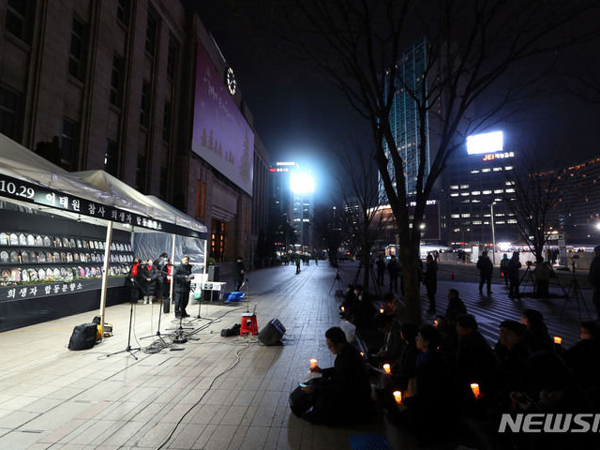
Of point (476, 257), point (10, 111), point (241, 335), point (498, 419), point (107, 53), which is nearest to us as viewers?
point (498, 419)

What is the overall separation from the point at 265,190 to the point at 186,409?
195 ft

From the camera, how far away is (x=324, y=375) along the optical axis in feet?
13.8

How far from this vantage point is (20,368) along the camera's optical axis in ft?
17.4

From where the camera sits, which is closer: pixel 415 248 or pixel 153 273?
pixel 415 248

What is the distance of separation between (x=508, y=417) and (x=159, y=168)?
21758mm

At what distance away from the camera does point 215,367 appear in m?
5.59

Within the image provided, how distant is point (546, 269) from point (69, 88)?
22.4 m

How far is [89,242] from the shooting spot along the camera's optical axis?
1171 cm

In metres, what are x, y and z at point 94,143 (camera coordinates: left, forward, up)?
(9.58, 14.35, 3.76)

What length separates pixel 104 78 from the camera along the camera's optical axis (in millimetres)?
15175

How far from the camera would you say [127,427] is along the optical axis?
3.57 meters

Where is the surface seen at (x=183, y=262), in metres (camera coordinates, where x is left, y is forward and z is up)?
(3.71, 9.79, -1.22)

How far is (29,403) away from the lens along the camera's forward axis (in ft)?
13.5

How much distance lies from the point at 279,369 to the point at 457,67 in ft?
24.5

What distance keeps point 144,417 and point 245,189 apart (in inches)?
1434

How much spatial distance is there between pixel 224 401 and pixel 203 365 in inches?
66.6

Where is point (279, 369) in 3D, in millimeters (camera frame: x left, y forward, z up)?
(362, 5516, -2607)

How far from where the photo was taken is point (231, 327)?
8.83m

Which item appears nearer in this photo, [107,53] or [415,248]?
[415,248]

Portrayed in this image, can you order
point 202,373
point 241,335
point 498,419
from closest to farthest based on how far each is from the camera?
point 498,419
point 202,373
point 241,335

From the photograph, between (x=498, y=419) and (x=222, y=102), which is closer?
(x=498, y=419)

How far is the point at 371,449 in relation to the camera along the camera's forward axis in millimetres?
3105
